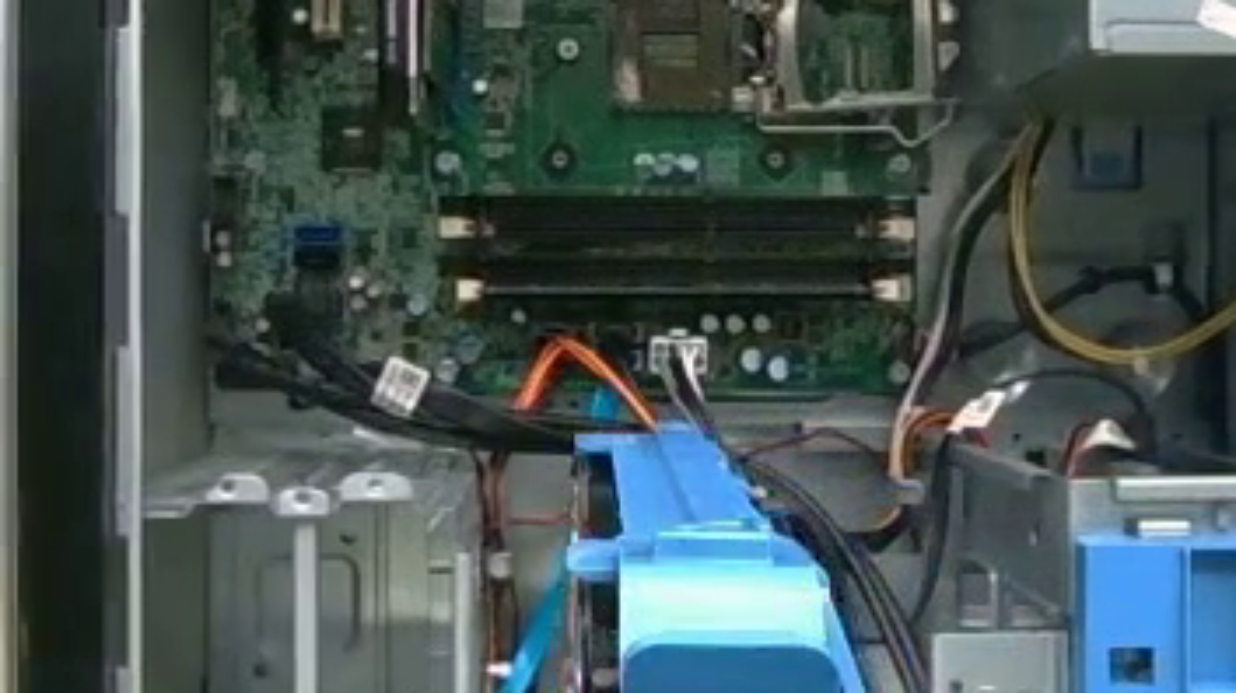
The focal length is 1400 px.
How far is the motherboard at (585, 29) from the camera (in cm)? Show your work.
Real span ≈ 24.8 cm
Endpoints: (218, 23), (950, 35)
Apparent span = √((950 - 218)² + (35 - 23)²) = 732 px
Depth = focal length · real span / apparent span = 1400 · 24.8 / 732 = 47.4 cm
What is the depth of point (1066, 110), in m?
0.448
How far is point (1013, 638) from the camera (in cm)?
33.7
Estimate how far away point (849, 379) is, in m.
0.484
